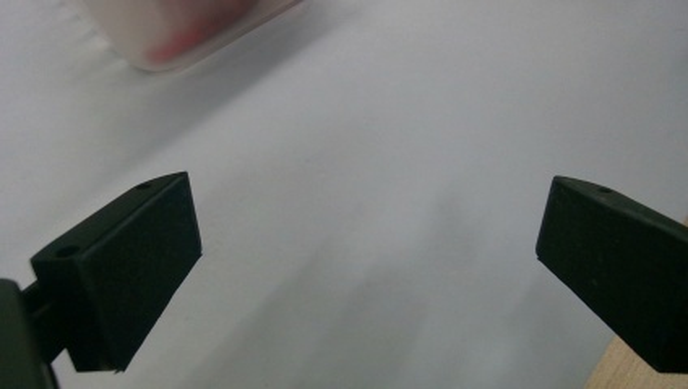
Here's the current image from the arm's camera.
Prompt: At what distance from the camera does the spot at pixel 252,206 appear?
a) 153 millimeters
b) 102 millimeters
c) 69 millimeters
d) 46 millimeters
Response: a

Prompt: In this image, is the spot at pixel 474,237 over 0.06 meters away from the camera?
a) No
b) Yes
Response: b

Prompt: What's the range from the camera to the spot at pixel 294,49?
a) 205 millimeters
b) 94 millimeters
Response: a

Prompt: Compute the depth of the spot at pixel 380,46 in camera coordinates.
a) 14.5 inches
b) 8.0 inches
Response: b

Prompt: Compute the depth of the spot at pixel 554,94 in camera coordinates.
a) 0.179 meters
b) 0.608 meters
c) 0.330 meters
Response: a

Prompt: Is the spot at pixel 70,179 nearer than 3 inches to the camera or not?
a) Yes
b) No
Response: b

